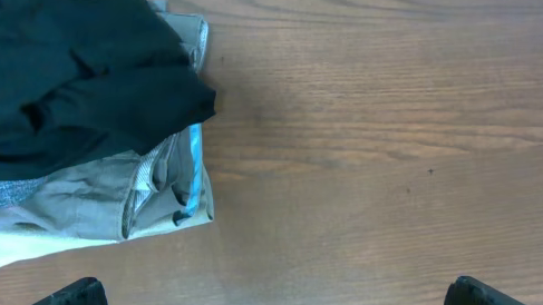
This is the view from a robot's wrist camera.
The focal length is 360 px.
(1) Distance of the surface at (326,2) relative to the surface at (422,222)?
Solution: ~30.8 cm
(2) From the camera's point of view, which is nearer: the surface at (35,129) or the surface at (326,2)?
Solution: the surface at (35,129)
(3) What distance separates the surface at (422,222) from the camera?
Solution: ~39.7 cm
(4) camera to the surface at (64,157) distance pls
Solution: ~27.8 cm
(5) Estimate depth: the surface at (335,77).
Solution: ~45.3 cm
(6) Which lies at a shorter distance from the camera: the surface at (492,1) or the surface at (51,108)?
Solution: the surface at (51,108)
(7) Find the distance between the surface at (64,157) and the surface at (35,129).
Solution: ~2.8 cm
